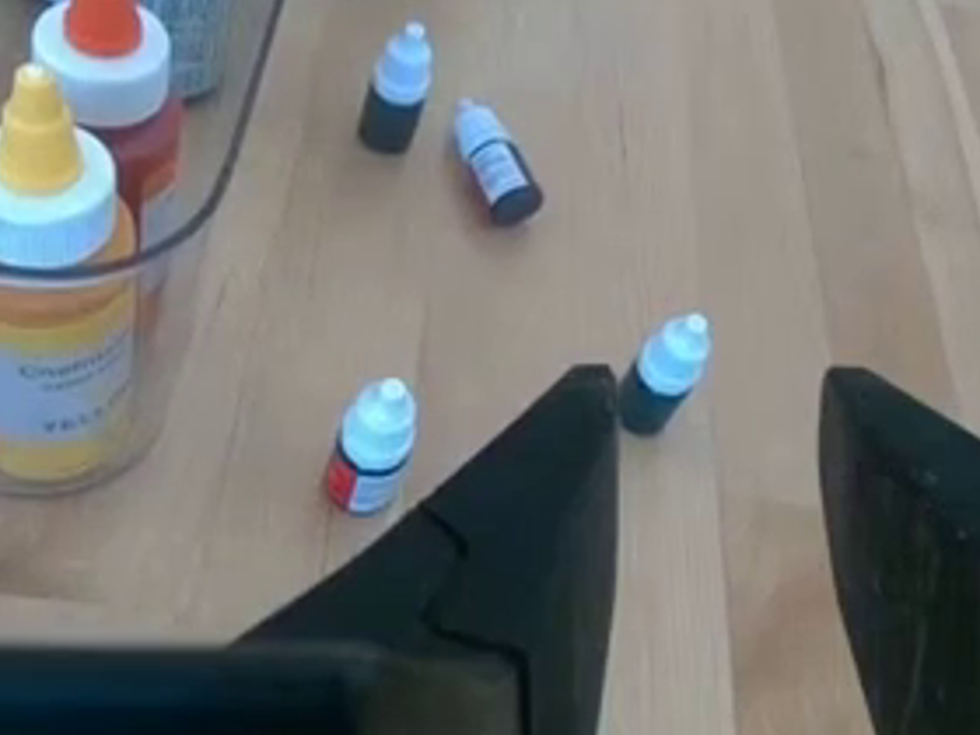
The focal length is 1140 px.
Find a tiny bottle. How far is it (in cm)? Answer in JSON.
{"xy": [404, 71], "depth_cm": 35.7}
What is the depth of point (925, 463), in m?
0.085
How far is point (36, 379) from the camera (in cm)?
22.9
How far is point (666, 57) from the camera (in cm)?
45.9
